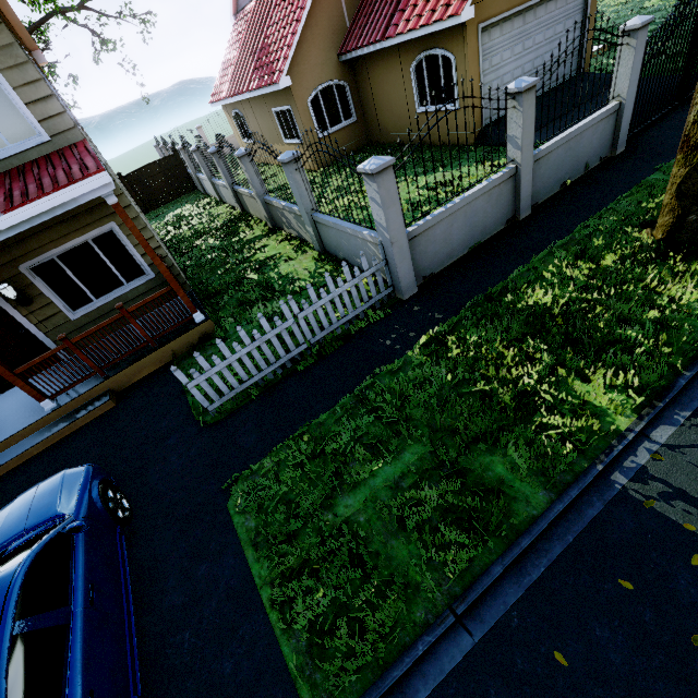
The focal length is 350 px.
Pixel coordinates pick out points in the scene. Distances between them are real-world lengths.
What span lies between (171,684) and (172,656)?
0.73 ft

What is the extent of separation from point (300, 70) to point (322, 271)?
9.99 metres

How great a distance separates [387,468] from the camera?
4.37 m

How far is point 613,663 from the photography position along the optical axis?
271cm

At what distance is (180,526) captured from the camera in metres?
4.59

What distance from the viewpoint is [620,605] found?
2932 millimetres

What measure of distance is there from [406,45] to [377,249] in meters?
9.51

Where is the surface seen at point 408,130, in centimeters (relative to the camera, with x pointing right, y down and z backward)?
(92, -338, -540)

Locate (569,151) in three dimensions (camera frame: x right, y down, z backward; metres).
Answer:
(4.82, -4.32, -7.61)

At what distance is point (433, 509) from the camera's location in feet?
12.8

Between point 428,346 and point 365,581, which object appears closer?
point 365,581

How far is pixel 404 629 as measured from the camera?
10.6 ft

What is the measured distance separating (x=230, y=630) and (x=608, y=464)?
433 cm

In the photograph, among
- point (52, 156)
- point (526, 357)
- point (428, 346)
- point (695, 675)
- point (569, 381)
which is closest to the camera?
point (695, 675)

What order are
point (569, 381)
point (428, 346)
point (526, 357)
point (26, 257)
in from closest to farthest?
point (569, 381) < point (526, 357) < point (428, 346) < point (26, 257)

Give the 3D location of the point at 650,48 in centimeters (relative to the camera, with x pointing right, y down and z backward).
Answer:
(661, -658, -764)

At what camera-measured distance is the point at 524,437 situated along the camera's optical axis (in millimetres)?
4184

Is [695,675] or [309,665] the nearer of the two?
[695,675]

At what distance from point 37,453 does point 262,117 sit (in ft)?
54.9

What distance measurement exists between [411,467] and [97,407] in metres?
6.13

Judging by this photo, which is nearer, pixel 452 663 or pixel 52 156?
pixel 452 663

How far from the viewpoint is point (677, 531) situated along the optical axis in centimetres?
317

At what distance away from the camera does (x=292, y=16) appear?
41.5ft
